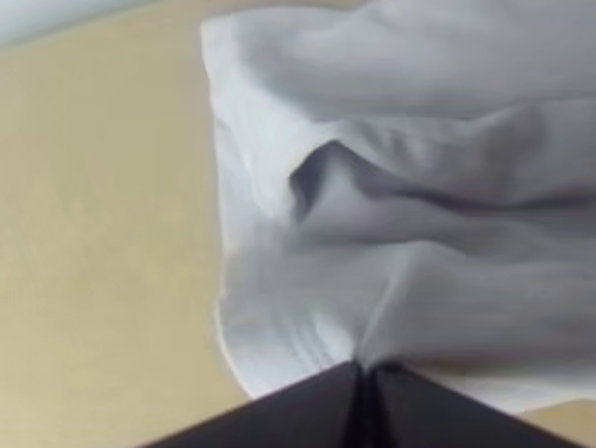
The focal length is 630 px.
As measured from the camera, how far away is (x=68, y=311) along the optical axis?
294mm

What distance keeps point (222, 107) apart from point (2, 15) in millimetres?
315

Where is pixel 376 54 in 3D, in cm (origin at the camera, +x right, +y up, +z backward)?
(4.5, 10.0, -36.1)

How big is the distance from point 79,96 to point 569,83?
294 mm

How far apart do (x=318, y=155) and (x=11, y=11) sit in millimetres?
381

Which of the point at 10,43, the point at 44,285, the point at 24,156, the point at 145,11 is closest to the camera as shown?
the point at 44,285

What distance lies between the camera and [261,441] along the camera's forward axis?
6.4 centimetres

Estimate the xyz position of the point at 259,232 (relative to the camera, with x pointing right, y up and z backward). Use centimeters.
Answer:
(-1.8, -0.4, -30.2)

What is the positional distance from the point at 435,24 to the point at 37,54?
26.9 centimetres

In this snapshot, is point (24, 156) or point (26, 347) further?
point (24, 156)

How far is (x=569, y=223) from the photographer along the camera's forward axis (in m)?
0.280

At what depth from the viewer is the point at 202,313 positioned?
11.26 inches

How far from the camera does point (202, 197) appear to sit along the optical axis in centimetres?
32.1

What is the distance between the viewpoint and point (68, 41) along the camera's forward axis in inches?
16.03

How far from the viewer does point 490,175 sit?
0.945ft

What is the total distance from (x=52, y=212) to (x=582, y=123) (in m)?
0.288

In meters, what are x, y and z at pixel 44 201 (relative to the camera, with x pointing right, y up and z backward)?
(-0.141, 0.012, -0.333)

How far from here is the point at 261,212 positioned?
0.307 meters

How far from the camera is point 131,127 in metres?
0.353

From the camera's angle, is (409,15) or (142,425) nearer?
(142,425)

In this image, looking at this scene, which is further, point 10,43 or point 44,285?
point 10,43

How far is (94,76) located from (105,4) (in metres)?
0.190

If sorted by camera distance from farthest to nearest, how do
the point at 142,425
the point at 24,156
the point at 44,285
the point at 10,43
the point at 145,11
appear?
the point at 10,43, the point at 145,11, the point at 24,156, the point at 44,285, the point at 142,425
